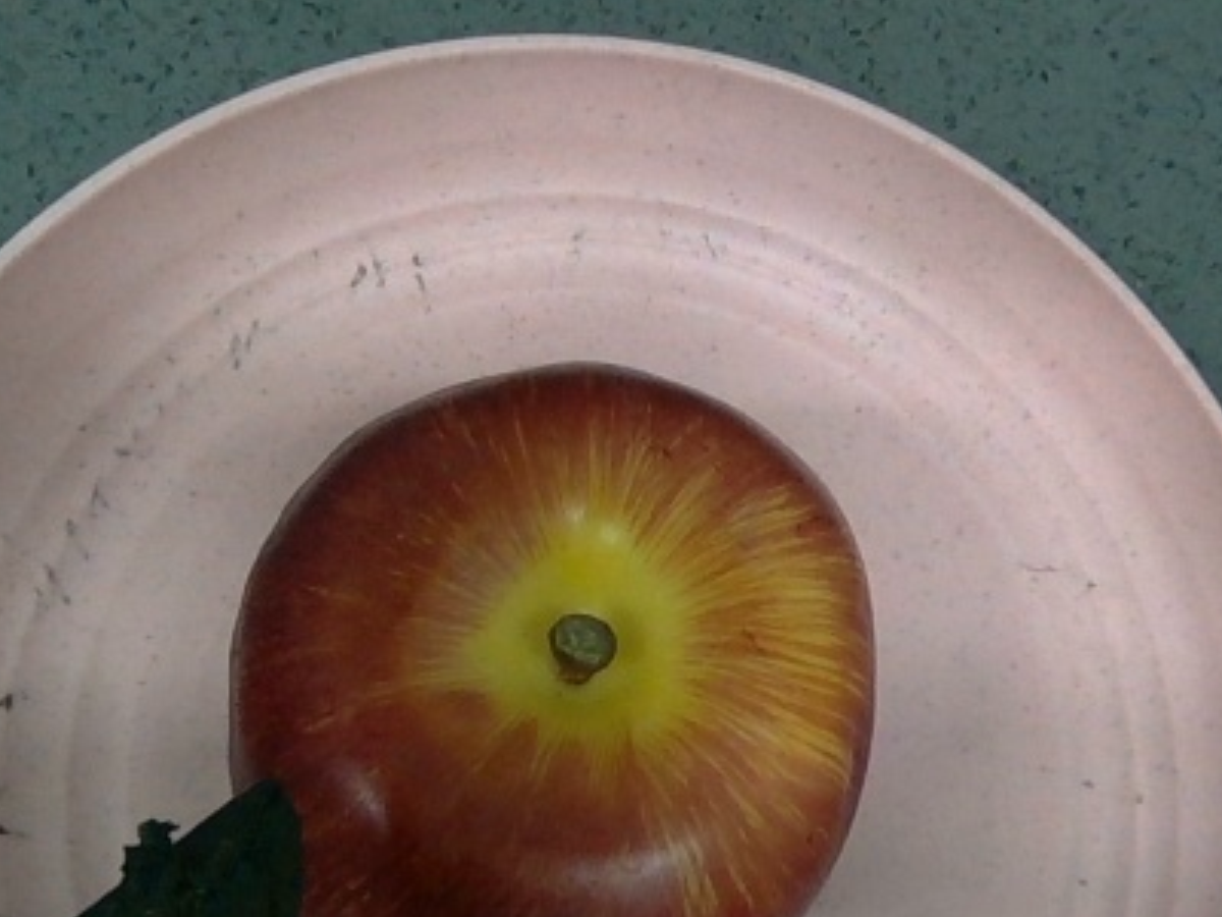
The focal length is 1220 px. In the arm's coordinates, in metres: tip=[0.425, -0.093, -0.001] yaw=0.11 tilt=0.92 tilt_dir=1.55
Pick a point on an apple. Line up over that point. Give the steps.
Apple: at (551, 661)
Spot straight below the gripper: (748, 865)
Error right in the picture ≈ -0.021 m
Error up in the picture ≈ 0.018 m
Picture right, in the arm's axes = (cos(yaw), sin(yaw)) = (cos(0.11), sin(0.11)) = (0.994, 0.110)
Picture up, in the arm's axes = (-sin(yaw), cos(yaw)) = (-0.110, 0.994)
Move = error right × picture right + error up × picture up = -0.021 × (0.994, 0.110) + 0.018 × (-0.110, 0.994) = (-0.023, 0.016) m
Goal = tip + move = (0.425, -0.093) + (-0.023, 0.016) = (0.402, -0.077) m
Distance to move = √((-0.023)² + 0.016²) = 0.028 m
Lined up before the move (within 0.02 m)? 0.028 ≥ 0.02, so no
